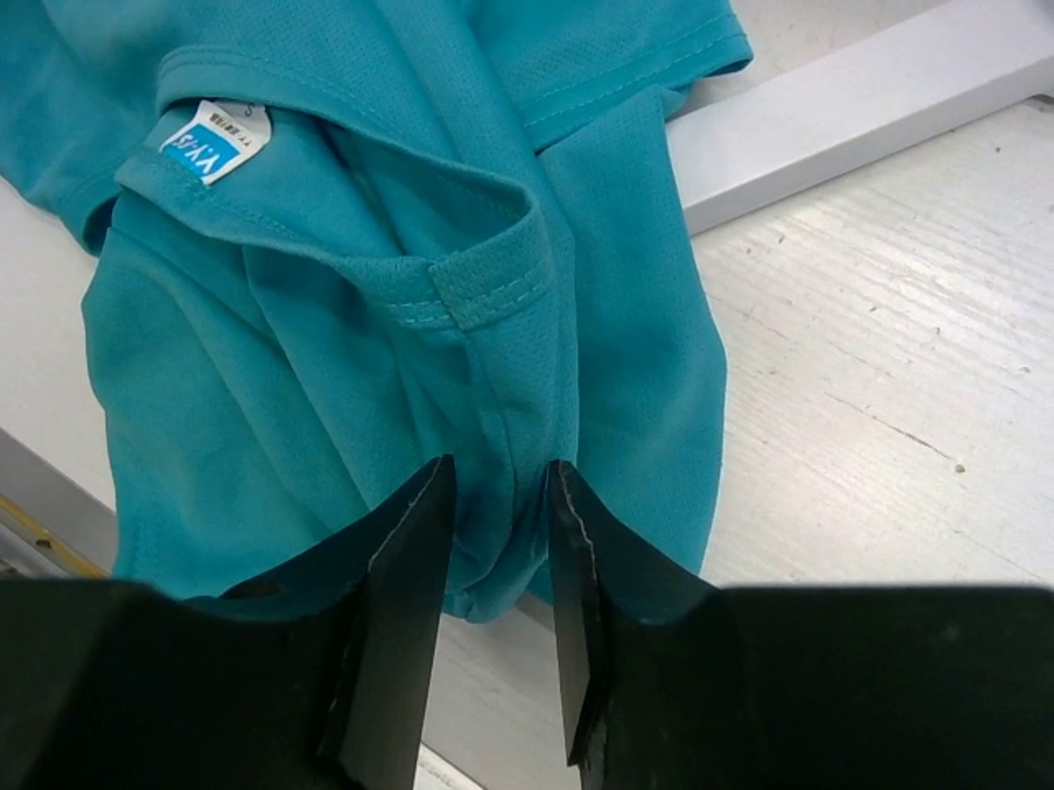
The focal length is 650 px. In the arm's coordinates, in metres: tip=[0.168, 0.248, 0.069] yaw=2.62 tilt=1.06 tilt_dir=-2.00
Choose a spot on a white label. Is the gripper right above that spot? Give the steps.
White label: pixel (228, 132)
Going straight down, the gripper lands at: (500, 476)
Offset right in the picture: about -0.073 m
Offset up in the picture: about 0.089 m
Picture right, in the arm's axes = (cos(yaw), sin(yaw)) = (cos(2.62), sin(2.62)) = (-0.867, 0.498)
Picture up, in the arm's axes = (-sin(yaw), cos(yaw)) = (-0.498, -0.867)
Move = offset right * picture right + offset up * picture up = -0.073 * (-0.867, 0.498) + 0.089 * (-0.498, -0.867) = (0.019, -0.114) m
New position = tip + move = (0.168, 0.248) + (0.019, -0.114) = (0.187, 0.134) m
Distance to move = sqrt(0.019^2 + (-0.114)^2) = 0.116 m
Lined up (within 0.02 m)? 0.116 >= 0.02, so no
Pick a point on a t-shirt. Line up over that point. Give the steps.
T-shirt: pixel (445, 264)
Going straight down, the gripper lands at: (500, 476)
Offset right in the picture: about -0.005 m
Offset up in the picture: about 0.040 m
Picture right, in the arm's axes = (cos(yaw), sin(yaw)) = (cos(2.62), sin(2.62)) = (-0.867, 0.498)
Picture up, in the arm's axes = (-sin(yaw), cos(yaw)) = (-0.498, -0.867)
Move = offset right * picture right + offset up * picture up = -0.005 * (-0.867, 0.498) + 0.040 * (-0.498, -0.867) = (-0.016, -0.037) m
New position = tip + move = (0.168, 0.248) + (-0.016, -0.037) = (0.152, 0.211) m
Distance to move = sqrt((-0.016)^2 + (-0.037)^2) = 0.040 m
Lined up before the move (within 0.02 m)? 0.040 >= 0.02, so no
